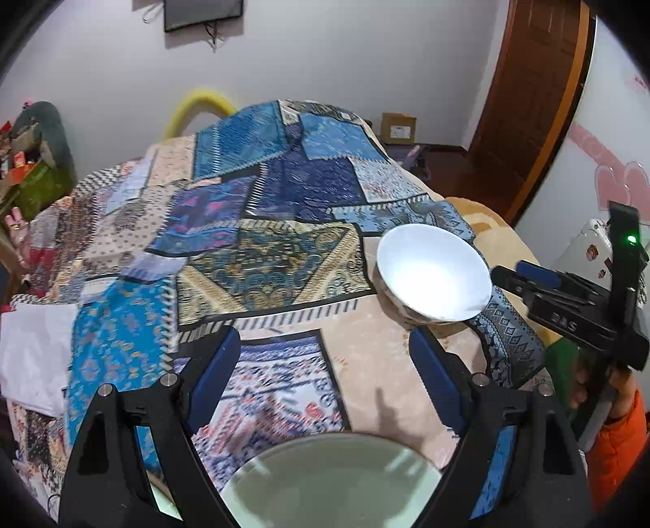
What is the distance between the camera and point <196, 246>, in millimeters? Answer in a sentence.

Relative to the camera, point <196, 246> sits at a depth of 326 millimeters.

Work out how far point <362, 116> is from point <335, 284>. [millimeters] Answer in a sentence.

The real-world distance between point <362, 116> and point <335, 284> is approximately 1576 millimeters.

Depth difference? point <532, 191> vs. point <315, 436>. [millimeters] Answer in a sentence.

The depth offset of point <532, 191> relative to point <315, 436> is 756 millimeters.

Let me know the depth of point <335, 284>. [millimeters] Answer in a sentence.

Point <335, 284> is at a depth of 287 millimeters.

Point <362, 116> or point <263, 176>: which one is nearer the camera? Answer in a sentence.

Between point <362, 116> and point <263, 176>, the one closer to the camera is point <263, 176>.

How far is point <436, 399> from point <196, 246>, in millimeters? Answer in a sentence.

Going straight from point <436, 399> to point <196, 246> covers 346 millimeters.

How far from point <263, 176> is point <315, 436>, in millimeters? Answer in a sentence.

The vector from point <315, 436> to point <263, 176> has a length of 491 millimeters.

